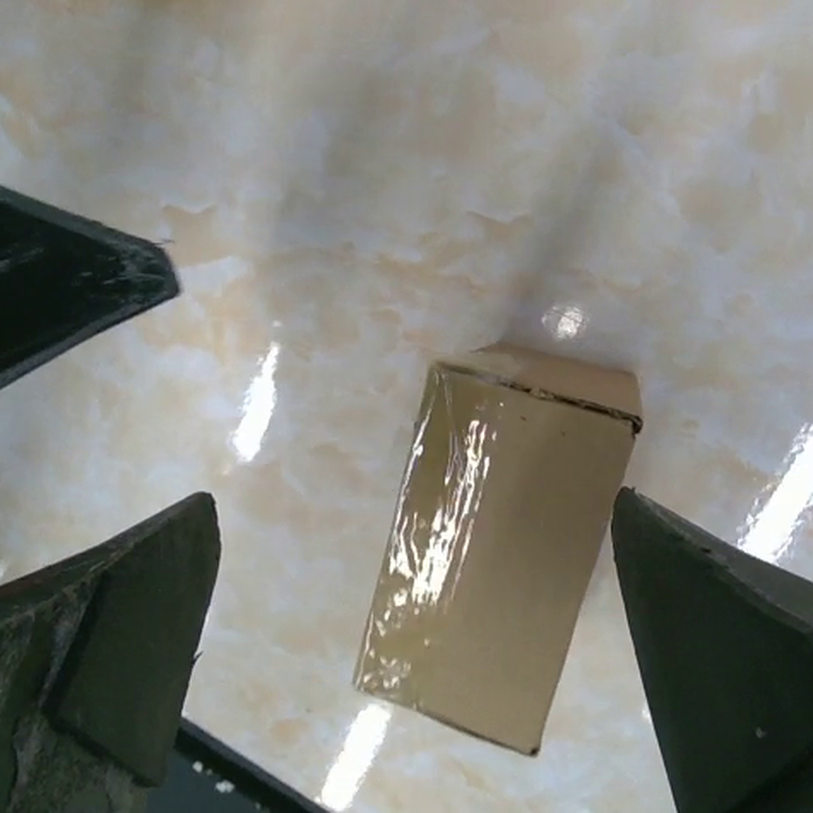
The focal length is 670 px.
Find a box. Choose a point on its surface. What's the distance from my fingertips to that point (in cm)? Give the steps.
Where the fingertips would meet: at (417, 506), depth ≈ 14.9 cm
Box: at (524, 439), depth ≈ 18.5 cm
Forward = object depth - fingertip depth = 18.5 - 14.9 = 3.6 cm
Right of the fingertips ≈ 2.8 cm
Down from the fingertips ≈ -1.3 cm
Distance = sqrt(forward^2 + right^2 + down^2) = sqrt(3.6^2 + 2.8^2 + (-1.3)^2) = 4.7 cm
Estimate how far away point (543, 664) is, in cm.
19.4
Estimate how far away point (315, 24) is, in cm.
28.9
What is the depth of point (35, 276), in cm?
15.6
